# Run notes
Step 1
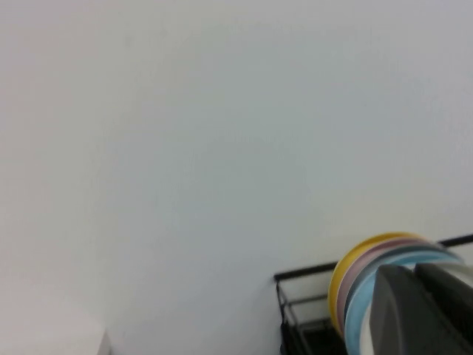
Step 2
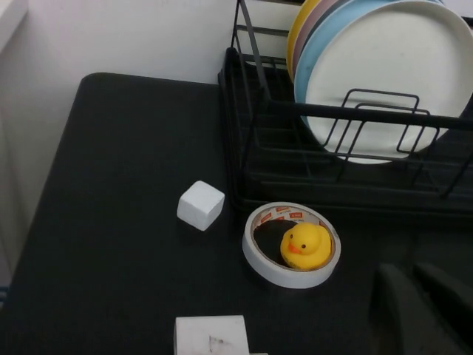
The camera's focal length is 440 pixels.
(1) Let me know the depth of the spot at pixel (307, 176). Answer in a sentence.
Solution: The depth of the spot at pixel (307, 176) is 529mm.
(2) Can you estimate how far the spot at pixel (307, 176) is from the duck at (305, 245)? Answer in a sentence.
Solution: distance from the duck at (305, 245) to the spot at pixel (307, 176) is roughly 128mm
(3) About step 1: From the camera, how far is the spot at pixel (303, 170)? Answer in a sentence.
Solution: The camera depth at the spot at pixel (303, 170) is 645mm.
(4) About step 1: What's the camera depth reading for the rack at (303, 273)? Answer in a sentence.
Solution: The distance between the lens and the rack at (303, 273) is 701mm.
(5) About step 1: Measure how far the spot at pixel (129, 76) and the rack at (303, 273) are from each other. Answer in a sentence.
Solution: The rack at (303, 273) lies at a distance from the spot at pixel (129, 76) of about 390mm.
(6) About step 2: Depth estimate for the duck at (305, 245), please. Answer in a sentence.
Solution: Judging by eye, the duck at (305, 245) is 421mm from the camera.
